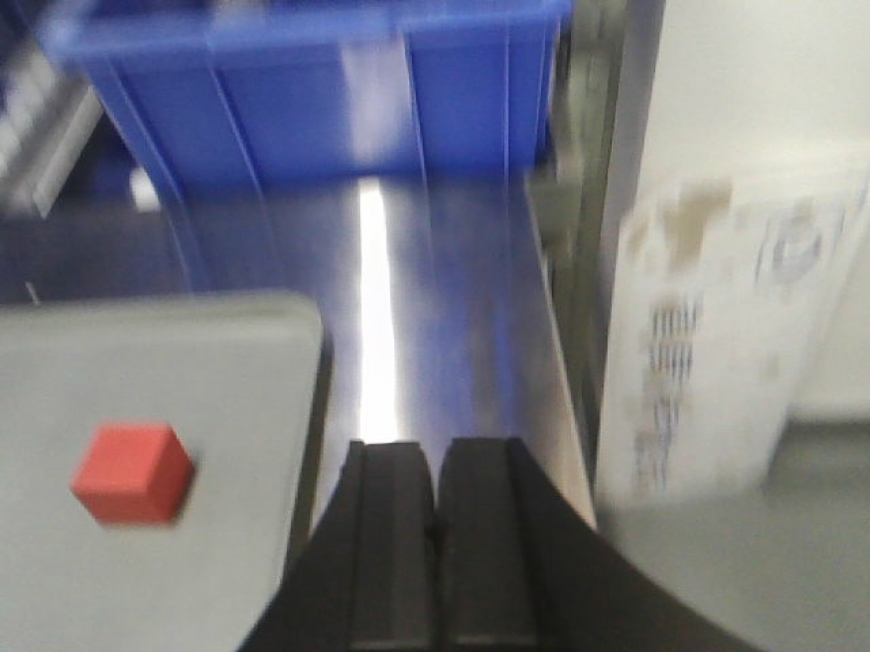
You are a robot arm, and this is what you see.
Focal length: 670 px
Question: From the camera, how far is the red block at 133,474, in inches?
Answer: Around 12.0 inches.

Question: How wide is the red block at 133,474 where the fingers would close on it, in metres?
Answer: Looks like 0.053 metres.

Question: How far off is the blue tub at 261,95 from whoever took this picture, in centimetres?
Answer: That's 47.3 centimetres.

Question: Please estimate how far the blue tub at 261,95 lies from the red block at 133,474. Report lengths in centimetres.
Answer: I get 28.0 centimetres.

